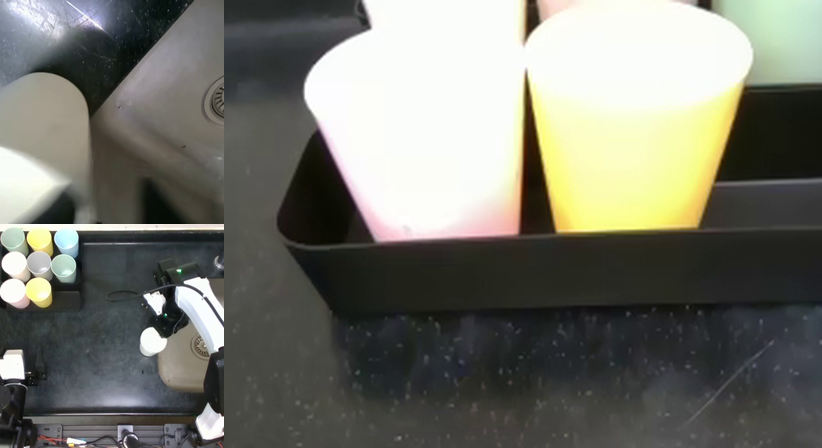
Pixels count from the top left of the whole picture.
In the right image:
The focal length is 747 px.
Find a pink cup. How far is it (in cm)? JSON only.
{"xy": [413, 127], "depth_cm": 23.6}
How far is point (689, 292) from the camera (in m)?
0.275
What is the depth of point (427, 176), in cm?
24.8
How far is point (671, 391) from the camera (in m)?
0.260
